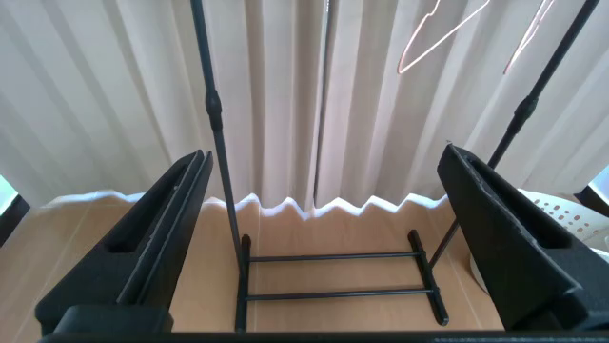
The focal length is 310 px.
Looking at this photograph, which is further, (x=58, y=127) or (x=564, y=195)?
(x=564, y=195)

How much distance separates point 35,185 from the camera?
1380 millimetres

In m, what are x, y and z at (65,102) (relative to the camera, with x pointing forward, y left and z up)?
(1.094, 0.836, 0.246)

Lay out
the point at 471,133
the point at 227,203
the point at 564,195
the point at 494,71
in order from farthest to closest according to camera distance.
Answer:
the point at 564,195, the point at 471,133, the point at 494,71, the point at 227,203

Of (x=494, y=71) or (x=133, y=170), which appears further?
(x=133, y=170)

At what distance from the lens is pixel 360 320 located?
45.71 inches

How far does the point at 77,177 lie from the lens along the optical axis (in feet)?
4.513

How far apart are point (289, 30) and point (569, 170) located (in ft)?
4.929

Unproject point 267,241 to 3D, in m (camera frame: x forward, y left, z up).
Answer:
(1.398, 0.148, -0.312)

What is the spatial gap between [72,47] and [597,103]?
6.203 feet

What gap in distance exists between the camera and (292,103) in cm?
114.8

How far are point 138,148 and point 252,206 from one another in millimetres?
570

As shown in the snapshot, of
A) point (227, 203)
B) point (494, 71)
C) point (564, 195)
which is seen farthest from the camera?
point (564, 195)

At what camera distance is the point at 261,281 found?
126.1 centimetres

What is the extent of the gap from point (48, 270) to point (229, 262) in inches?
28.78

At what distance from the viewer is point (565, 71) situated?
109.8 centimetres

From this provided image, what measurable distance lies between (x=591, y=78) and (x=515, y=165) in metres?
0.451

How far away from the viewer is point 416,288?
1257 millimetres

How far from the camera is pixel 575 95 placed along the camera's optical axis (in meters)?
1.174

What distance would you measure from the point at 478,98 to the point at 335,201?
0.763 meters

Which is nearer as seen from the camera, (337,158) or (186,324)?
(186,324)

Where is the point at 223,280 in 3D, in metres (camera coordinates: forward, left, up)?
(1.256, 0.314, -0.440)

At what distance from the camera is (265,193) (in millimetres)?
1403
